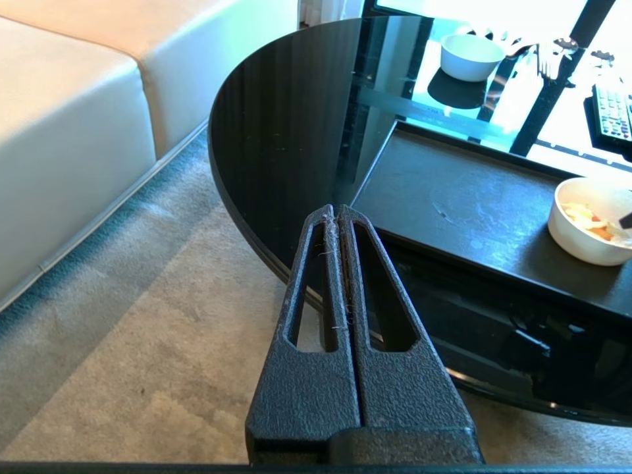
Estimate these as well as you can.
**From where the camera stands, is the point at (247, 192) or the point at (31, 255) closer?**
Measured from the camera, the closer of the point at (247, 192) and the point at (31, 255) is the point at (247, 192).

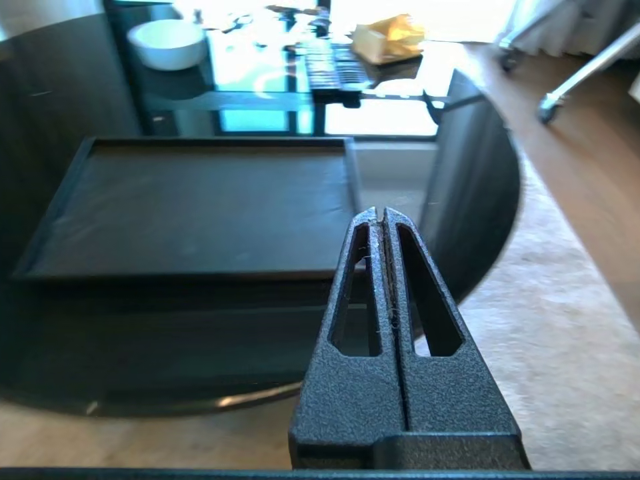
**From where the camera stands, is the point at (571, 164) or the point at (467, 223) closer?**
Measured from the camera, the closer of the point at (571, 164) and the point at (467, 223) is the point at (467, 223).

